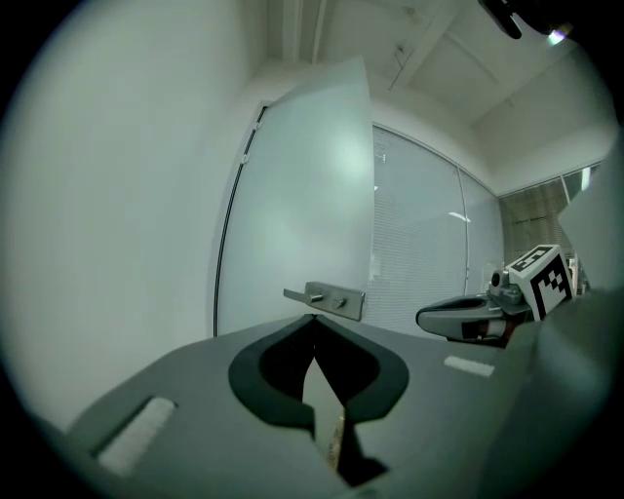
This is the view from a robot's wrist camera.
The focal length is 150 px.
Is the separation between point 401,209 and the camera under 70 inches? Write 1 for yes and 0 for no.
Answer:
1
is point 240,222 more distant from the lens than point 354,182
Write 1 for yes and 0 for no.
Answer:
1
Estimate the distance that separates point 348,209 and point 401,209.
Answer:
roughly 32.4 inches
